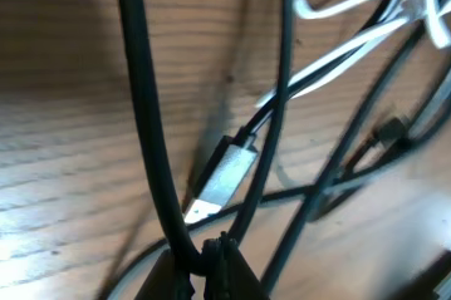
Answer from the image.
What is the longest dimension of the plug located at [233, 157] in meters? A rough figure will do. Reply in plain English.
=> The length of the plug located at [233, 157] is about 0.04 meters.
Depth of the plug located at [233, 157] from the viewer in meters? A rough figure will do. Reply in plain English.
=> The z-distance from the camera to the plug located at [233, 157] is 0.17 meters.
